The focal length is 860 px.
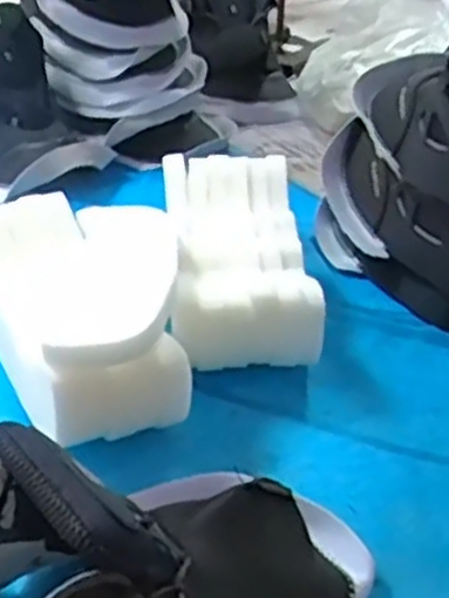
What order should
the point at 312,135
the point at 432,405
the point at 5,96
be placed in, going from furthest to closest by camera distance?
1. the point at 312,135
2. the point at 5,96
3. the point at 432,405

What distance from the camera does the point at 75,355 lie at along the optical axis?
0.52 m

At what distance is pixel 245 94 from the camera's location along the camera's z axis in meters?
1.08

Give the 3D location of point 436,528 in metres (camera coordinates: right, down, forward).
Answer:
(0.133, 0.144, 0.543)

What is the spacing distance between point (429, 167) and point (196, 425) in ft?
0.85

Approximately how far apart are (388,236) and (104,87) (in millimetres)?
393

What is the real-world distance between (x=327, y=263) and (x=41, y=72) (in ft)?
1.29

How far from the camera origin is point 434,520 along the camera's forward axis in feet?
1.80

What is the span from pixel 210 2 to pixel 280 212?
466 mm

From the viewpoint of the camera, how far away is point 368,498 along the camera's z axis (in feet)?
1.84

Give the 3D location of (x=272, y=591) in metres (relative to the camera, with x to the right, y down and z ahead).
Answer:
(0.025, 0.152, 0.443)

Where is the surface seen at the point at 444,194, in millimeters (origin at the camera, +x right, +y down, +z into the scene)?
(163, -77, 652)

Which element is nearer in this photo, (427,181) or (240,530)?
(240,530)

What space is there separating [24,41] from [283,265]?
44.3cm

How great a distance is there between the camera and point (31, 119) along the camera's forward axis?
2.961ft

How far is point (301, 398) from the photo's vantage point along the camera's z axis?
64.2 cm

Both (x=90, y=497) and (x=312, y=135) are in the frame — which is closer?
(x=90, y=497)

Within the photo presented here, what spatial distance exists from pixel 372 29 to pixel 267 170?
389 mm

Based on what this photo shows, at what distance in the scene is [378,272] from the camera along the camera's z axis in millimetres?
755

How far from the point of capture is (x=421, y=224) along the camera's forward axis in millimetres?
701

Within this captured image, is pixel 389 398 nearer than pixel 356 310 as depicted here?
Yes

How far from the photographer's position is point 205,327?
0.61 meters

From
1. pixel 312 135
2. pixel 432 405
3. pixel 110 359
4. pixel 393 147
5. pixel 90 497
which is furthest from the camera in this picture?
pixel 312 135
